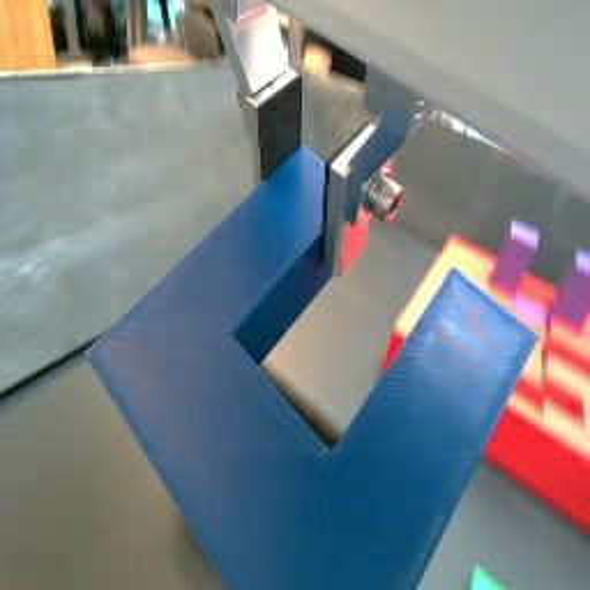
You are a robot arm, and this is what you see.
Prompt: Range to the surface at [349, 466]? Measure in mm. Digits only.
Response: 100

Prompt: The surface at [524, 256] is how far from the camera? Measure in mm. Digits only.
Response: 415

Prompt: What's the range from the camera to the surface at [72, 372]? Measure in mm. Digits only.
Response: 319

